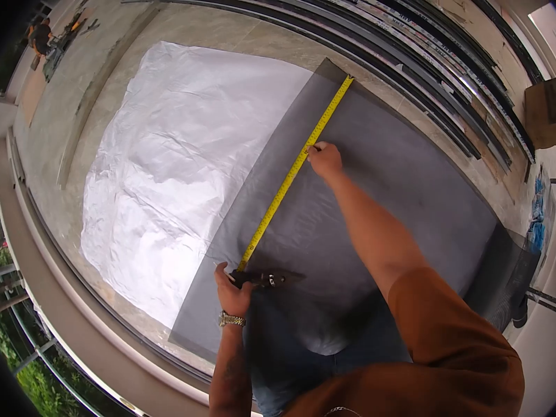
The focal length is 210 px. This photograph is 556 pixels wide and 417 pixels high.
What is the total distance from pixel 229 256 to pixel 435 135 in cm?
83.9

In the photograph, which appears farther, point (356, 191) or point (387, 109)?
point (387, 109)

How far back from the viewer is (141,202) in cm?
64.6

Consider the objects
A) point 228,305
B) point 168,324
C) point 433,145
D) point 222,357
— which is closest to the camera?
point 222,357

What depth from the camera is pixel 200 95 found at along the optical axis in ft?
1.999

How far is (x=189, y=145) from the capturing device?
631 millimetres

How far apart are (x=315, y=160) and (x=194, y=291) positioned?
57.7cm

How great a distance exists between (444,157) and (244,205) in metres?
0.729

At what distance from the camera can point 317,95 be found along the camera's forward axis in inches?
23.23

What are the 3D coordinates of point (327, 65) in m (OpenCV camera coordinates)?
(0.154, -0.472, 0.576)

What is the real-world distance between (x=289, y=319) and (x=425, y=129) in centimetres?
80.1

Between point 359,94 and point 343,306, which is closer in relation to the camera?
point 359,94

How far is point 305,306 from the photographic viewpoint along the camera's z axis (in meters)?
0.652

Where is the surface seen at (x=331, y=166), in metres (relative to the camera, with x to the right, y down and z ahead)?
(0.119, -0.095, 0.460)

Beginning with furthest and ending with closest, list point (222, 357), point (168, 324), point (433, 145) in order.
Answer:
point (168, 324), point (433, 145), point (222, 357)

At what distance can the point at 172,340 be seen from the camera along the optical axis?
68.7 cm

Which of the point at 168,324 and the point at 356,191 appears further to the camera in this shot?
the point at 168,324

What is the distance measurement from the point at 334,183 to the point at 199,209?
0.408 meters

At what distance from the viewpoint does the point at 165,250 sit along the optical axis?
2.130 feet

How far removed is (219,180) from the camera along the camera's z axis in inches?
23.86

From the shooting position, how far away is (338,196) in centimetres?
43.7

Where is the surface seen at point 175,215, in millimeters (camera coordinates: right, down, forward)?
(-337, 23, 644)

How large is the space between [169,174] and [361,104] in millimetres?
666
